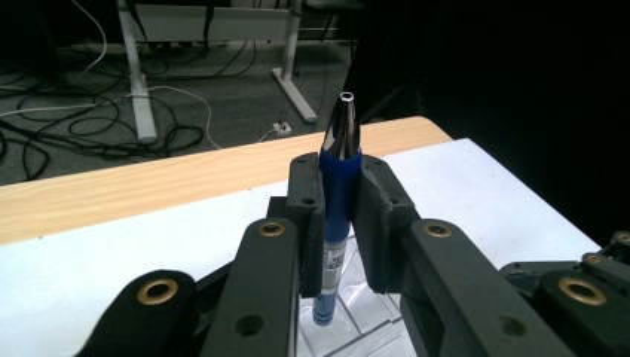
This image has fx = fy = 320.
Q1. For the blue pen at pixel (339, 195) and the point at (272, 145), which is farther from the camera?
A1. The point at (272, 145).

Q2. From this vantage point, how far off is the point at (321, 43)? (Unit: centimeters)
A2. 242.0 centimeters.

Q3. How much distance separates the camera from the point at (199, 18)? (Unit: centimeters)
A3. 144.0 centimeters.

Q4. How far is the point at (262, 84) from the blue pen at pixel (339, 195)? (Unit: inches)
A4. 73.1 inches.

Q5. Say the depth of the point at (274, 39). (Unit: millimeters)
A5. 1694 millimeters.

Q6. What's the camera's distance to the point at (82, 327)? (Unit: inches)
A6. 9.8 inches.

